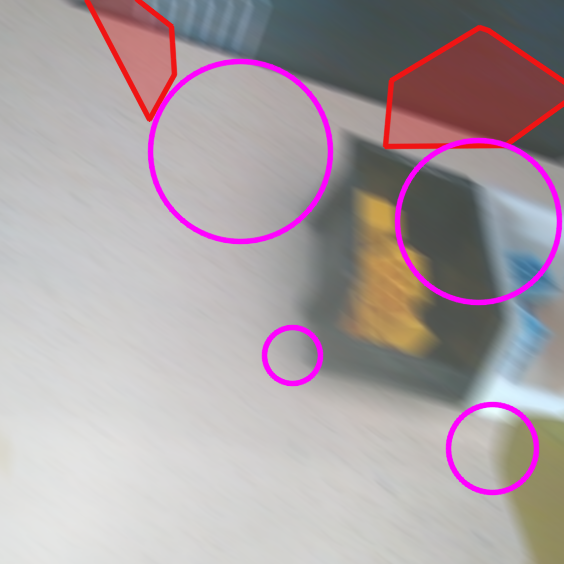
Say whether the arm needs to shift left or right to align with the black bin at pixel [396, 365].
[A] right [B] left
[A]

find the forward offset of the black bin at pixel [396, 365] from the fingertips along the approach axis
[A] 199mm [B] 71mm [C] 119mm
[A]

